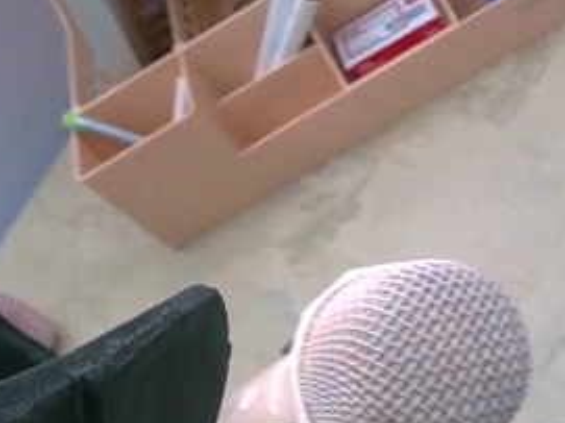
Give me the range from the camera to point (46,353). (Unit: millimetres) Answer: I'd say 303 millimetres.
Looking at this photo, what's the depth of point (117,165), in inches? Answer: Roughly 22.5 inches from the viewpoint.
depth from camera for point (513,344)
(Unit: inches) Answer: I'd estimate 7.3 inches.
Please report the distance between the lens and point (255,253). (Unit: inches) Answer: Looks like 23.4 inches.
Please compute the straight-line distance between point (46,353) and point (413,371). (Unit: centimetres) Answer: It comes to 15.6 centimetres.
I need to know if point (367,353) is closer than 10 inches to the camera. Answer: Yep
